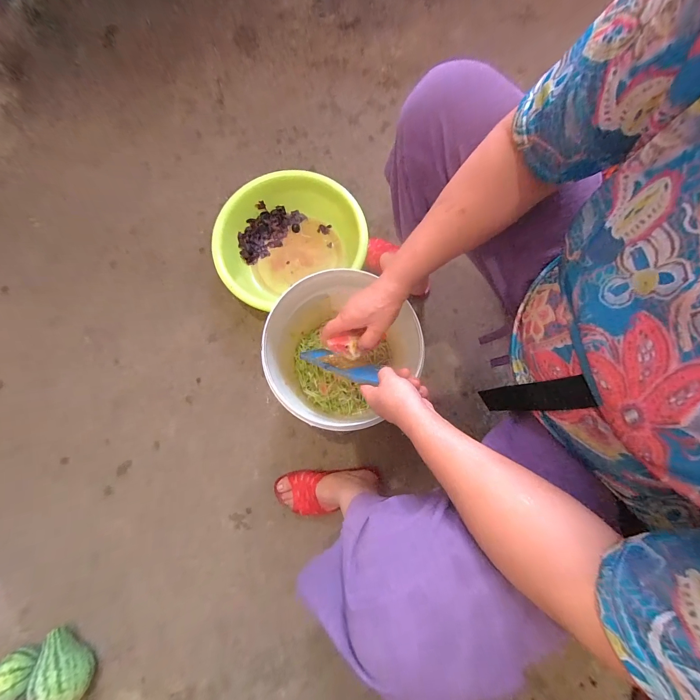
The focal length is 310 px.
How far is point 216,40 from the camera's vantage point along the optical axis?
935mm

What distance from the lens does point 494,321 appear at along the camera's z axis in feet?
2.409

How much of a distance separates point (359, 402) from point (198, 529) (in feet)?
1.419

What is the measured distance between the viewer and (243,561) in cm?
63.0

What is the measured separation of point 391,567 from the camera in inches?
11.06

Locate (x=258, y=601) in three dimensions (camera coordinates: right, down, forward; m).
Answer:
(-0.180, 0.498, 0.610)

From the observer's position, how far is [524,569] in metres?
0.228

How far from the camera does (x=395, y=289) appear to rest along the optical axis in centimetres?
40.0

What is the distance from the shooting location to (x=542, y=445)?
0.379 m

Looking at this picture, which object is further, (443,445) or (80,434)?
(80,434)

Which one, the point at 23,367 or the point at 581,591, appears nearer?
the point at 581,591

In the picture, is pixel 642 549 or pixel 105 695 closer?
pixel 642 549

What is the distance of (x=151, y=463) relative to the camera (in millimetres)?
677

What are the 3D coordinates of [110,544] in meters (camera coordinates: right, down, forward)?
(-0.498, 0.404, 0.640)

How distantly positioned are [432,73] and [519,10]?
96.5 centimetres

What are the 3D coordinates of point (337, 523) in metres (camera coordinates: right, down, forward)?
(-0.026, 0.370, 0.658)

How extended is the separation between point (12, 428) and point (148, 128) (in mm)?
802

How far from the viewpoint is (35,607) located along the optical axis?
24.34 inches

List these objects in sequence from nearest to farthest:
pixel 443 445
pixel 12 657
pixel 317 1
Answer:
pixel 443 445
pixel 12 657
pixel 317 1

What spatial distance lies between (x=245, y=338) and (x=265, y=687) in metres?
0.694

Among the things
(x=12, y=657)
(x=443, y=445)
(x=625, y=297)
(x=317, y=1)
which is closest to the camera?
(x=625, y=297)

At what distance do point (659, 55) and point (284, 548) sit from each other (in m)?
0.800

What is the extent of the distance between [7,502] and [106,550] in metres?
0.246
